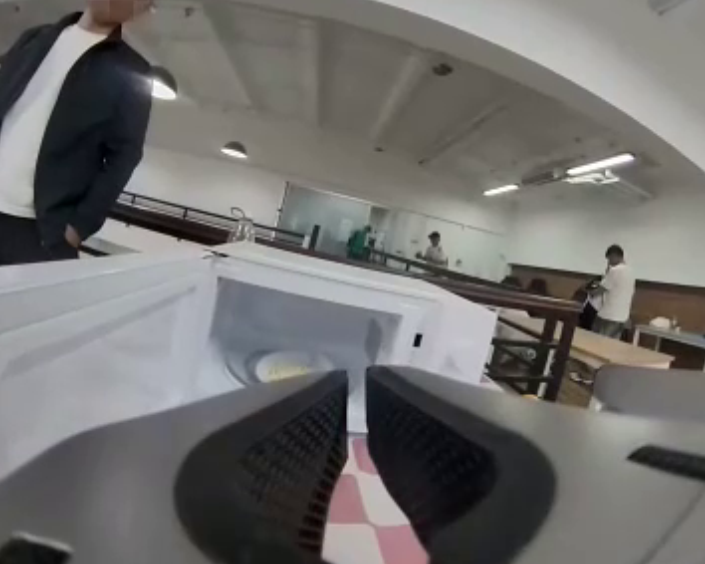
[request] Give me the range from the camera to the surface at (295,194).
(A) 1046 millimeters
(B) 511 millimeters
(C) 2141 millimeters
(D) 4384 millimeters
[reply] D
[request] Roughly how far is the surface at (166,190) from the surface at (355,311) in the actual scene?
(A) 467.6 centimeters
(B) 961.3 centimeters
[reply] A
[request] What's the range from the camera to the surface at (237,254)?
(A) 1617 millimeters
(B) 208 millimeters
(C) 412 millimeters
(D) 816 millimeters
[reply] C
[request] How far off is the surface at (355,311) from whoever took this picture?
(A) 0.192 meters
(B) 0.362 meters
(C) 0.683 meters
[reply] C
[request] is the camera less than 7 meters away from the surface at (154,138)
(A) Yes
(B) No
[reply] A
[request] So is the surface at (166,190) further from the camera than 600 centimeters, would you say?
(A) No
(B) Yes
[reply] A
